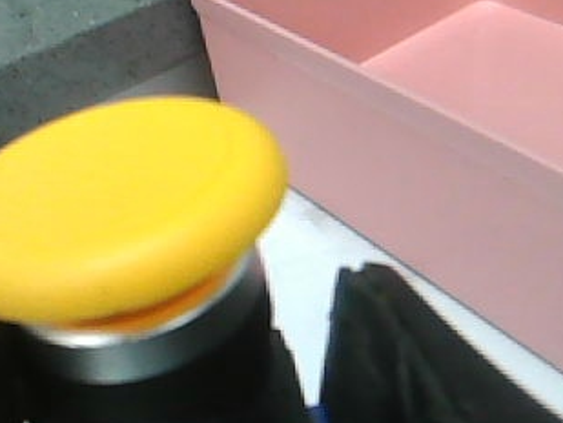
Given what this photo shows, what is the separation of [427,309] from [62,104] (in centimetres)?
35.9

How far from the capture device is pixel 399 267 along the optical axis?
1.342 ft

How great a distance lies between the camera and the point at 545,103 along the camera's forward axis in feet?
1.647

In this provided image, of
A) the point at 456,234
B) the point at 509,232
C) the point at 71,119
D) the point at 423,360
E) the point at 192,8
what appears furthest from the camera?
the point at 192,8

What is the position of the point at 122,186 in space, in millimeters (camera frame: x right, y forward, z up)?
(-18, 99, 3)

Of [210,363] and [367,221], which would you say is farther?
[367,221]

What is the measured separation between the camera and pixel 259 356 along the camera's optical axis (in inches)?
4.13

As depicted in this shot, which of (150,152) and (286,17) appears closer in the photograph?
(150,152)

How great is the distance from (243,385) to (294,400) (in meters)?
0.012

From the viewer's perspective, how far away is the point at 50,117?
43.4cm

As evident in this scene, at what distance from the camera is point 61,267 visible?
89 millimetres

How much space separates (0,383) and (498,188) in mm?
253

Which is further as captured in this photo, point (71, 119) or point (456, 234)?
point (456, 234)

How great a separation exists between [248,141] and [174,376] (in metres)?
0.028

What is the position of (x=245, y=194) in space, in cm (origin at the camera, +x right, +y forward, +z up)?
(-0.4, 9.8, 0.2)

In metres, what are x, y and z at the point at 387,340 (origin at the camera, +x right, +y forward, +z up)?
(0.011, 0.100, -0.014)

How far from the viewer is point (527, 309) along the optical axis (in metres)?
0.353

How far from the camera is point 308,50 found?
14.64 inches

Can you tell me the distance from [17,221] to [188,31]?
0.377 meters

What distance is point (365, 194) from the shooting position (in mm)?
400

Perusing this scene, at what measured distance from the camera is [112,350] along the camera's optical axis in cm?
9.4

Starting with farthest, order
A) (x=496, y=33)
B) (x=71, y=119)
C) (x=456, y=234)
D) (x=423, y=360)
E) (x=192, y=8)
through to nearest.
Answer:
(x=496, y=33) > (x=192, y=8) > (x=456, y=234) > (x=71, y=119) > (x=423, y=360)

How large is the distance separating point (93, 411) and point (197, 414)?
11 millimetres
